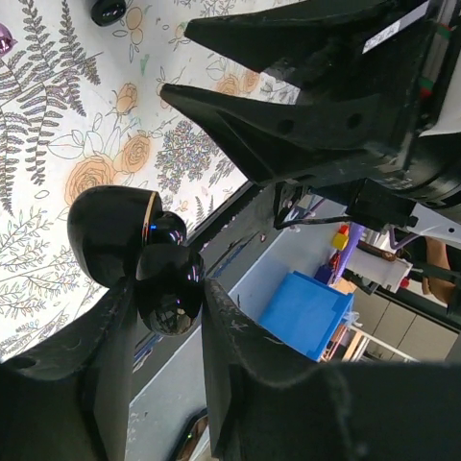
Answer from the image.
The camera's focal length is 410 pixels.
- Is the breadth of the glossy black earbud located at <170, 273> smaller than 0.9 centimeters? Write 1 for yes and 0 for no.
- 0
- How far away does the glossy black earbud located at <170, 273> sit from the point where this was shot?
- 12.2 centimeters.
